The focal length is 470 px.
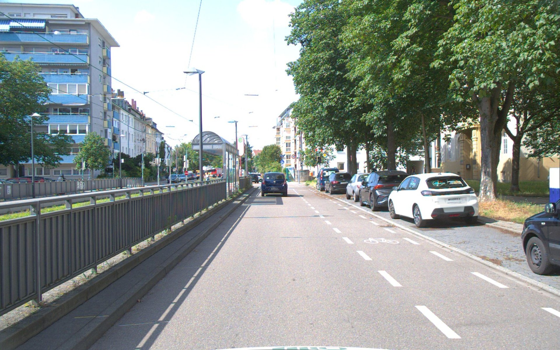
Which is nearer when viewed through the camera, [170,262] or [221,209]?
[170,262]

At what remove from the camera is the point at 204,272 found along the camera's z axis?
23.8 feet

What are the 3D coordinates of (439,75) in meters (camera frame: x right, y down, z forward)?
(6.47, -3.83, 19.59)

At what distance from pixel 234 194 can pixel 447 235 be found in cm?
1536

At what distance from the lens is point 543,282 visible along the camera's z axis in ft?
22.0

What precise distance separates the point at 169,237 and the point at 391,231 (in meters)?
6.18

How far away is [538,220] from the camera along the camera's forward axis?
7.16 meters

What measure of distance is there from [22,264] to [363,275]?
186 inches

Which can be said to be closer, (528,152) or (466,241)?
(466,241)

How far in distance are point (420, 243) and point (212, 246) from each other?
15.2 feet

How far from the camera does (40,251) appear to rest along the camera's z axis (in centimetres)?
448

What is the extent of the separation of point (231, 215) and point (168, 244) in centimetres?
779

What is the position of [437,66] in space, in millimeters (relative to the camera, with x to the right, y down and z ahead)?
(5122, -3381, 15772)

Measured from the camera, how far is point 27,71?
45.2 m

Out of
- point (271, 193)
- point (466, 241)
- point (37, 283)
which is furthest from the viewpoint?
point (271, 193)

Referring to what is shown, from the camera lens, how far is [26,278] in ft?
13.9

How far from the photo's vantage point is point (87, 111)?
72.2m

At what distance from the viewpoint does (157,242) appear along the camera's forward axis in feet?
28.4

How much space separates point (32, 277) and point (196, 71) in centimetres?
1204

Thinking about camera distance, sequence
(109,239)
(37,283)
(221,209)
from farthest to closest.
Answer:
(221,209), (109,239), (37,283)

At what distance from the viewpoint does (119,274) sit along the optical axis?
621 cm

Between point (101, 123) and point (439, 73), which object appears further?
point (101, 123)

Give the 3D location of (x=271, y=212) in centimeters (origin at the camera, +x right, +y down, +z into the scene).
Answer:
(-51, 150, 1833)
